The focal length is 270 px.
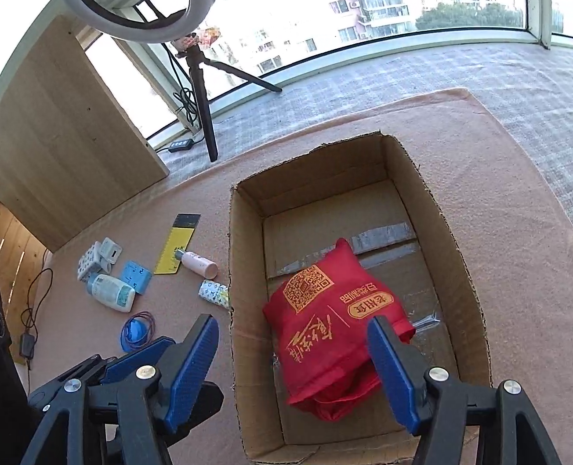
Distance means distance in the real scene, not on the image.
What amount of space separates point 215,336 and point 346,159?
21.4 cm

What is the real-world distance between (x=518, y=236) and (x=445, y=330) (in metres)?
0.125

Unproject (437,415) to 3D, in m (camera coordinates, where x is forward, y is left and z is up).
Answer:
(0.050, -0.039, -0.047)

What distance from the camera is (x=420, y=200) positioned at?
206mm

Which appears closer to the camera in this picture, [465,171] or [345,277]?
[345,277]

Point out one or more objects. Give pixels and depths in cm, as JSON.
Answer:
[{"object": "folded cloth bag", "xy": [325, 339], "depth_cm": 16.7}, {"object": "mat", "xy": [510, 251], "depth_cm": 19.1}]

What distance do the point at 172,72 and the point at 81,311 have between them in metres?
0.491

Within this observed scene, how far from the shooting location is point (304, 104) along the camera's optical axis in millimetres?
427

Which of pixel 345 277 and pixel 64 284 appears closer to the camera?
pixel 345 277

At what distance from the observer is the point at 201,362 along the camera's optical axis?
0.089 m

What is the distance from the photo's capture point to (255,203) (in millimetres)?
298

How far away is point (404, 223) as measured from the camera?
244 mm

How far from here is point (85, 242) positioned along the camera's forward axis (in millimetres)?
523

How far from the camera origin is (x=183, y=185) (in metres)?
0.429

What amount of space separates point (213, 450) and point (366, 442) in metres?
0.155

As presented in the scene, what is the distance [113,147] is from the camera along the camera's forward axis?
418 mm

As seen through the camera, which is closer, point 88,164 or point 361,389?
point 361,389

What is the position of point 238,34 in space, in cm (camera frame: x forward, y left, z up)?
(42.6, 9.6, 39.1)
